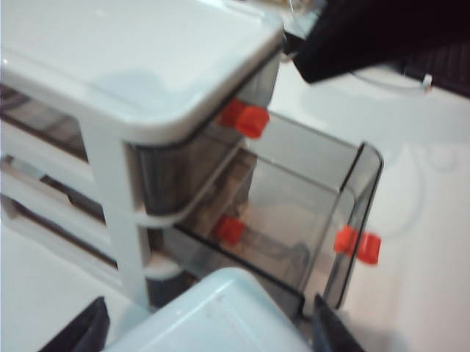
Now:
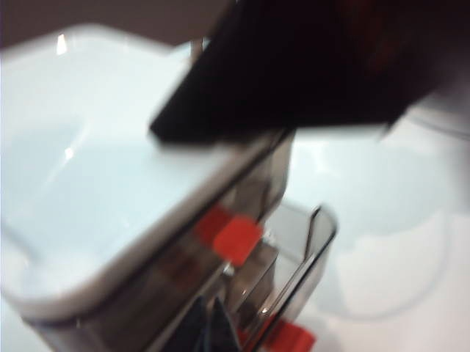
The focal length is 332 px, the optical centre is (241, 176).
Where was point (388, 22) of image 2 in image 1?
out of view
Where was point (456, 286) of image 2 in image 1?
[379, 196]
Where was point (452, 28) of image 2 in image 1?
out of view
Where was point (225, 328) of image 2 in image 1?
on the gripper
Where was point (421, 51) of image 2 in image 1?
out of view
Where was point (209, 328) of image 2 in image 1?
on the gripper
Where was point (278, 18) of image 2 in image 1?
out of view
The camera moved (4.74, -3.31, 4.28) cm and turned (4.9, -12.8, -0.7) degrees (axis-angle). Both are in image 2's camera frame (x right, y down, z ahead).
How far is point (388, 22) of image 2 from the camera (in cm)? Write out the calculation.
Match in image 1: out of view, so can't triangulate
Estimated depth ≈ 7.9 cm
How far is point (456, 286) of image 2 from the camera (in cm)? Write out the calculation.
Match in image 1: (379, 196)
Lens distortion: small
Without the rotation = (379, 196) rotated by (-4.9, 12.8, 0.7) degrees = (478, 232)
Shift in y = 232 - 286 = -54 px
Pixels from centre = 232 - 176 = 56 px
Depth = (focal length · move down - pixels from centre · move ahead) / shift = (332 · (-3.31) - 56 · 4.28) / (-54) = (-1098.92 - 239.68) / (-54) = -1338.6 / (-54) = 24.8 cm
